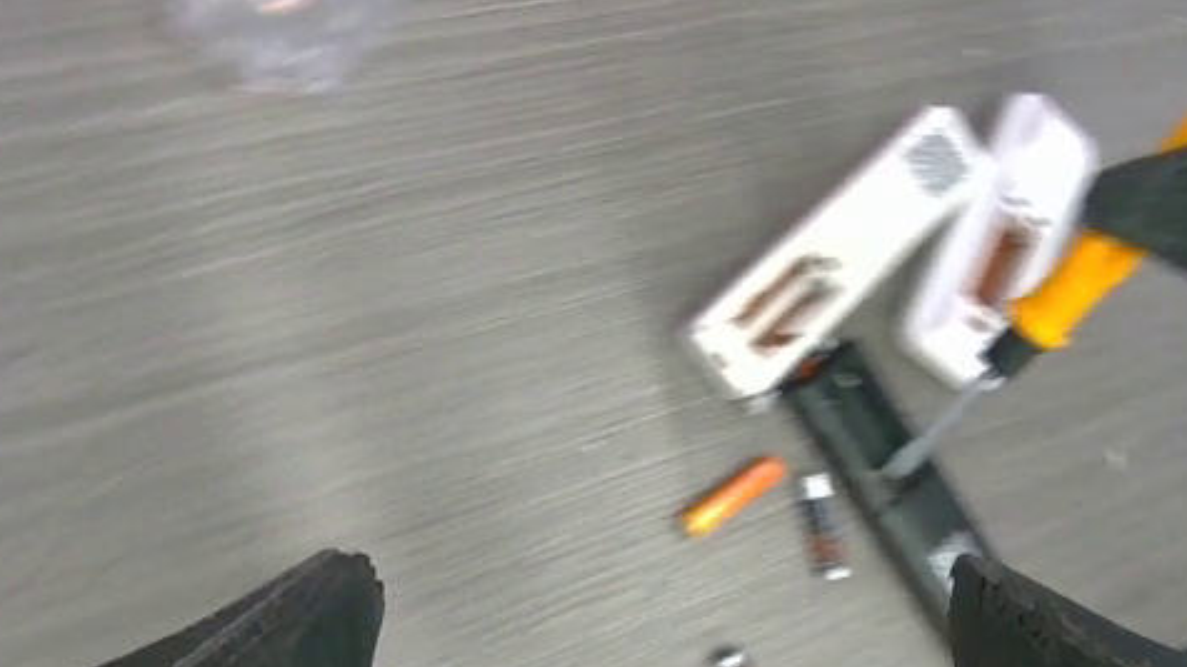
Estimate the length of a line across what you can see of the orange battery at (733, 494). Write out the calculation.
True span ~ 4.5 cm
Edges: (684, 530), (780, 461)
Span in the image = sqrt((780 - 684)**2 + (530 - 461)**2) = 118 px
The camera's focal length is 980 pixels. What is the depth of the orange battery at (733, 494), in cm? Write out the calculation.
Distance from the camera = focal length * true span / span in the image = 980 * 4.5 / 118 = 37.4 cm
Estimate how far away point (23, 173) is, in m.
0.28
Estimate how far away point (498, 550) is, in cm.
33.4
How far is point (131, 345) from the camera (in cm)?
29.4
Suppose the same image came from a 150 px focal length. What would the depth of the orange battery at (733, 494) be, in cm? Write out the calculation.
Distance from the camera = focal length * true span / span in the image = 150 * 4.5 / 118 = 5.7 cm
